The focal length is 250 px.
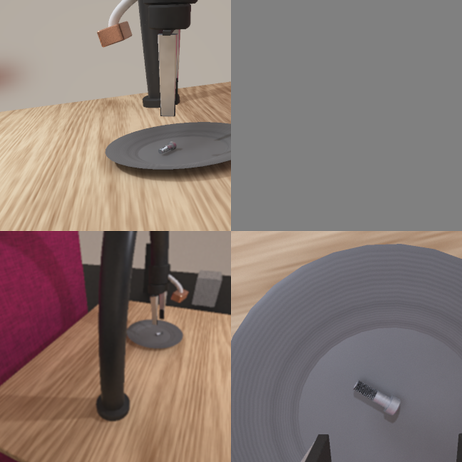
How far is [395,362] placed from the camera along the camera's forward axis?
165 millimetres

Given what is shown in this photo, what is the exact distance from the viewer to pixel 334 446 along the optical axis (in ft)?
0.583

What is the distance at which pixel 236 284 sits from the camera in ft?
0.579

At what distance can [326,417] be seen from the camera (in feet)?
0.576

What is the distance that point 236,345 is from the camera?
165 mm

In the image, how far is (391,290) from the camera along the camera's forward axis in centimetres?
15.3

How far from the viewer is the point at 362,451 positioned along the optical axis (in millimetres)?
176
